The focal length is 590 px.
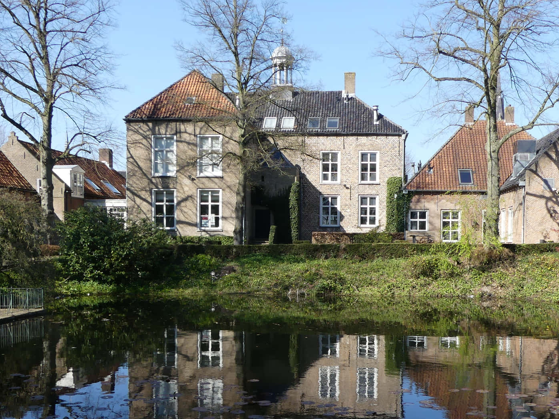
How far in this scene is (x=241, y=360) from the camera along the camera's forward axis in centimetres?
981

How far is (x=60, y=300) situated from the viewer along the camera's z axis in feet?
64.5

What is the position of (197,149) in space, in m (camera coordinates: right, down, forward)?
(-4.00, -2.93, 28.73)

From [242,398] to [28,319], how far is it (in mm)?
9220

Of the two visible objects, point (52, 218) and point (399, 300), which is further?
point (52, 218)

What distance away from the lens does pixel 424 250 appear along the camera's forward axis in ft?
77.4

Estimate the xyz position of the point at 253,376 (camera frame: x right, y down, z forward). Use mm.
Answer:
(-387, 2458, 8626)

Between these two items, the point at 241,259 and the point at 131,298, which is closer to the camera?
the point at 131,298

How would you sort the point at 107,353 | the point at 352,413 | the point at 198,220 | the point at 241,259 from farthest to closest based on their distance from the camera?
the point at 198,220, the point at 241,259, the point at 107,353, the point at 352,413

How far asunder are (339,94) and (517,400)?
3039 centimetres

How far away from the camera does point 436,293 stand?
21.2m

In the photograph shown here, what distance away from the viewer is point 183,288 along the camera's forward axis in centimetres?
2248

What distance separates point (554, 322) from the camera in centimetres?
1449

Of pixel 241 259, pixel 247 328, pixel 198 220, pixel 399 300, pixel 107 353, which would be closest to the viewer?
pixel 107 353

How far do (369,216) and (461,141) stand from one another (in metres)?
6.83

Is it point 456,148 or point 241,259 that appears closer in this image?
point 241,259

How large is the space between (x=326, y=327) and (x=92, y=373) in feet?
20.1

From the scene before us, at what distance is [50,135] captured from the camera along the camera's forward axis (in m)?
24.9

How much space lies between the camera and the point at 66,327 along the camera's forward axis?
44.1 ft

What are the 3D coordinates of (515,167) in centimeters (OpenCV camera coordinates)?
(1284, -226, 3189)

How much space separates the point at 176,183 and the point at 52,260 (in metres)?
9.23

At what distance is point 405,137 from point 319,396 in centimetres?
2718

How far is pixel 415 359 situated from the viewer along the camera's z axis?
32.4 feet
